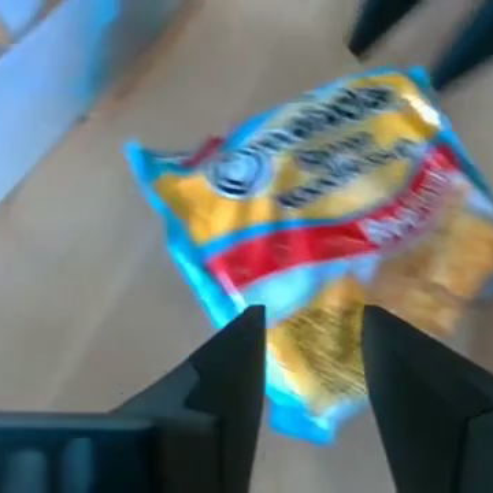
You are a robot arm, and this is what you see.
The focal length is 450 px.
Along the tool's pointing axis, how far past the tip is the packet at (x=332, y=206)? (in meters) Digits only. 0.05
